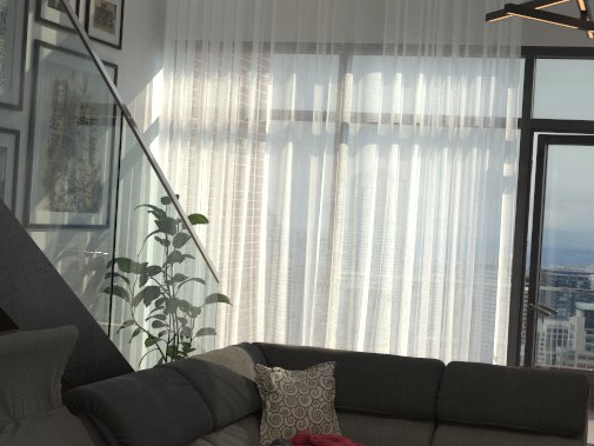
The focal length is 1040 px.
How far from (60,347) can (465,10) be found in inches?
148

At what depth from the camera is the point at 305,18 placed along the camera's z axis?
649cm

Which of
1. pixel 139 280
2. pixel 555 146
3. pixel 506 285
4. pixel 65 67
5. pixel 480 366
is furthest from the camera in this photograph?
pixel 555 146

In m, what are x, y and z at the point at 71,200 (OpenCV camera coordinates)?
(-0.81, -0.08, 3.81)

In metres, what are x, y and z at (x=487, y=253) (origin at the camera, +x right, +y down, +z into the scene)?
(1.13, 0.18, 6.11)

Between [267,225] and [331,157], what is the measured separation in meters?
0.59

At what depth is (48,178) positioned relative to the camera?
3669 millimetres

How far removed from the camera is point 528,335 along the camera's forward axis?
6480 millimetres

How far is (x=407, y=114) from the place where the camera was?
6271mm

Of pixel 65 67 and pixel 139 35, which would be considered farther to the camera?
pixel 139 35

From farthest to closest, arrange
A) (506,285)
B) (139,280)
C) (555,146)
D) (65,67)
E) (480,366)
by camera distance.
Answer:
1. (555,146)
2. (506,285)
3. (480,366)
4. (139,280)
5. (65,67)

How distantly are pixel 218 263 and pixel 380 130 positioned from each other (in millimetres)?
1347

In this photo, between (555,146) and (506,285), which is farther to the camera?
(555,146)

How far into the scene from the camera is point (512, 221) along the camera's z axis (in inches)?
240

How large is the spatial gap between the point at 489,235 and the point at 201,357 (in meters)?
2.30

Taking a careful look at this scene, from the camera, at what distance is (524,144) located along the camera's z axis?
20.6ft

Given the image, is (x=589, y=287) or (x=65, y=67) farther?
(x=589, y=287)

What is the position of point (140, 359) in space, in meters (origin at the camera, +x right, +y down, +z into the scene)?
(-0.65, 0.57, 4.40)

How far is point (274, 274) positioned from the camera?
6642 millimetres

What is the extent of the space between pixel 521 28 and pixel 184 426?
3.44 m

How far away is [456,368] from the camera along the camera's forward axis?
183 inches

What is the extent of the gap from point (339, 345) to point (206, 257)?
5.54 ft

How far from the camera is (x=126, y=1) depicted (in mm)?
6463
